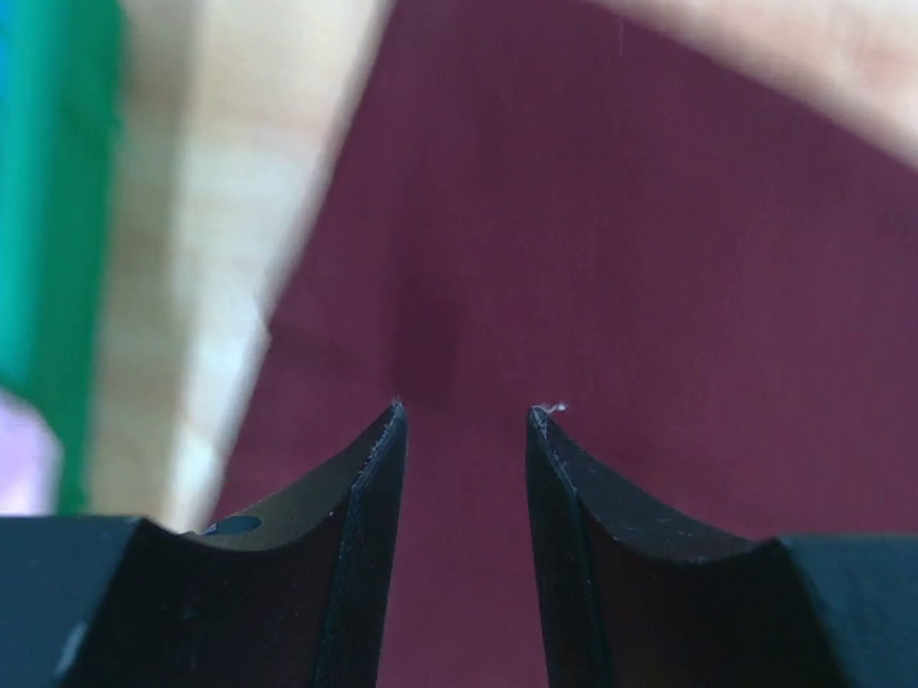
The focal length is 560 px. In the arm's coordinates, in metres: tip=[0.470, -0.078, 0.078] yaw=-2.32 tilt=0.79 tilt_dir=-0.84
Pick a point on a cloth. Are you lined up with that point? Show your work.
Cloth: at (575, 214)
Where the gripper would land if lowered vertically: (451, 390)
Error right in the image ≈ 0.045 m
Error up in the image ≈ 0.065 m
Image right, in the arm's axes = (cos(yaw), sin(yaw)) = (cos(-2.32), sin(-2.32)) = (-0.681, -0.732)
Image up, in the arm's axes = (-sin(yaw), cos(yaw)) = (0.732, -0.681)
Move = error right × image right + error up × image up = 0.045 × (-0.681, -0.732) + 0.065 × (0.732, -0.681) = (0.017, -0.077) m
Goal = tip + move = (0.470, -0.078) + (0.017, -0.077) = (0.487, -0.155) m
Length of the move = √(0.017² + (-0.077)²) = 0.079 m
Lined up (within 0.02 m)? 0.079 ≥ 0.02, so no
